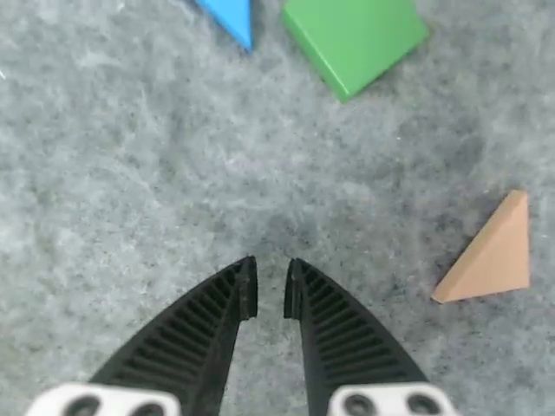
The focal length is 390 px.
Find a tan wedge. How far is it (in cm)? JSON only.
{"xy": [490, 251], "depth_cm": 13.5}
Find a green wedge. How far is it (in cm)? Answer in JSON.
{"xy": [355, 35], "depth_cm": 12.4}
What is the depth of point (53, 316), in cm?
13.0
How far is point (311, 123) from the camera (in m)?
0.134
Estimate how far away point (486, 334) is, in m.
0.148
